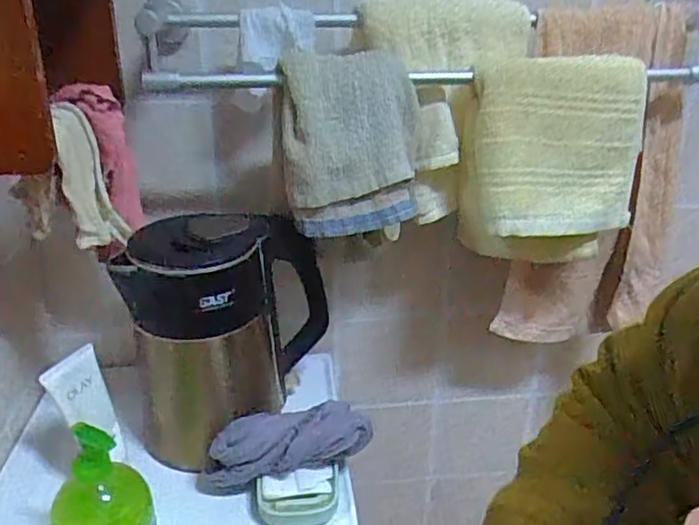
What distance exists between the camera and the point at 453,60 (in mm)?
616

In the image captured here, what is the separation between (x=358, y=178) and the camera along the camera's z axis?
0.587 m

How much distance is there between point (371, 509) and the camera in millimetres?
947

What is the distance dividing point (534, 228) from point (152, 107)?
41.4 centimetres

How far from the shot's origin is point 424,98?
0.608m

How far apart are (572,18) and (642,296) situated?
1.094 ft

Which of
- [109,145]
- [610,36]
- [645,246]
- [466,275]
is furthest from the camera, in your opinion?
[466,275]

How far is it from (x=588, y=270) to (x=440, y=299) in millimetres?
195

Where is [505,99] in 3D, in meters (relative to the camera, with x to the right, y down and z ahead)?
(0.153, -0.160, 0.595)

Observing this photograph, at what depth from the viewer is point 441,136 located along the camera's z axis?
0.630m

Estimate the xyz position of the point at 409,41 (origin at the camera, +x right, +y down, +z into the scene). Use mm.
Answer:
(61, -226, 619)

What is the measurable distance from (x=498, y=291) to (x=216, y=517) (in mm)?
470

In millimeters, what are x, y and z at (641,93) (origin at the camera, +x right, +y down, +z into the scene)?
(294, -170, 609)

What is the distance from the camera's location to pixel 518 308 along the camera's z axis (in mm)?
760

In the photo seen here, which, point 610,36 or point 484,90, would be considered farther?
point 610,36

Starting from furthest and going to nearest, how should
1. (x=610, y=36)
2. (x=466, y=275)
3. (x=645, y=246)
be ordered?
(x=466, y=275), (x=645, y=246), (x=610, y=36)

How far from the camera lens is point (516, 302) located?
758 mm

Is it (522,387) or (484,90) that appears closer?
(484,90)

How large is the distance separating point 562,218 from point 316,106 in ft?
0.918

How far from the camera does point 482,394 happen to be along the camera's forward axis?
89.7cm

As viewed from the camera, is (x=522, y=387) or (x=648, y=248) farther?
(x=522, y=387)

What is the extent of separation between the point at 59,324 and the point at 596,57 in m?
0.692

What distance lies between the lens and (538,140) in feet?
2.002
